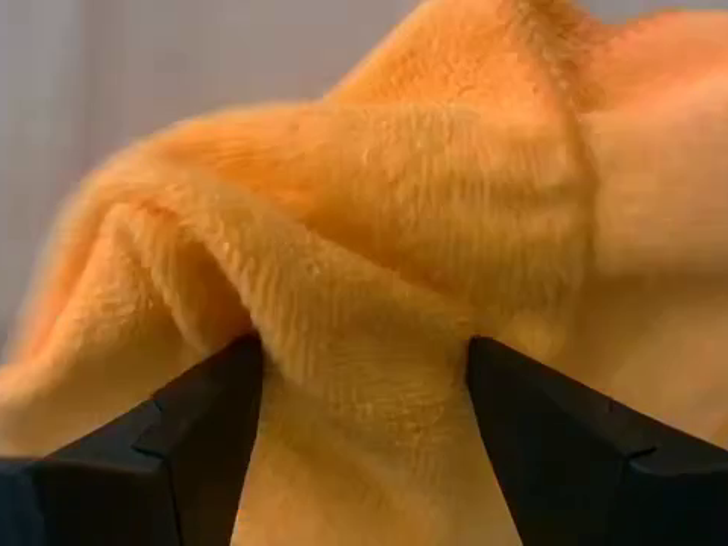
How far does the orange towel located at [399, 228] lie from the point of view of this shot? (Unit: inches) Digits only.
4.1

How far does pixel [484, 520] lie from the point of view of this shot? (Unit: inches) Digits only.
4.9

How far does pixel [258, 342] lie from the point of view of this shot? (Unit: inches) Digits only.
3.9

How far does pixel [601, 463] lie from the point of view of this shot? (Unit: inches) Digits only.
2.6

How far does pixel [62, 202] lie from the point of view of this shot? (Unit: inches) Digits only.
5.1

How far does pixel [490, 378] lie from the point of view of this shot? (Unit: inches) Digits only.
3.7

